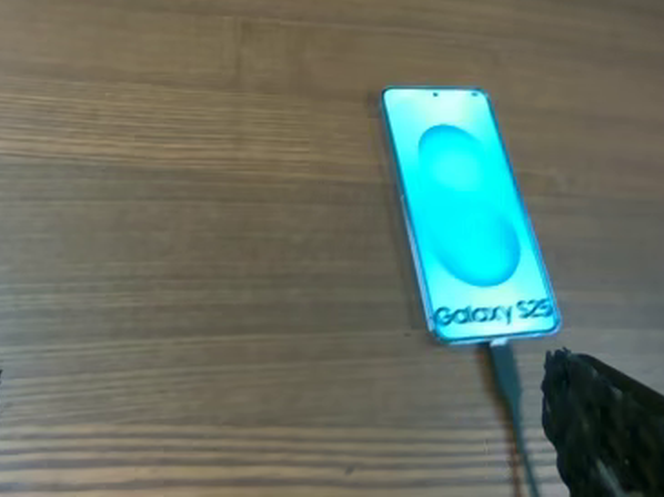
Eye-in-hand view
Question: Given the gripper's current pointing direction, how far ahead of the fingertips is the phone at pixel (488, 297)? Tell me briefly.
Answer: I'd say 16.7 cm.

Question: Should the hand be moved left or right to match up with the phone? Tell me briefly.
Answer: Right, judging by the image.

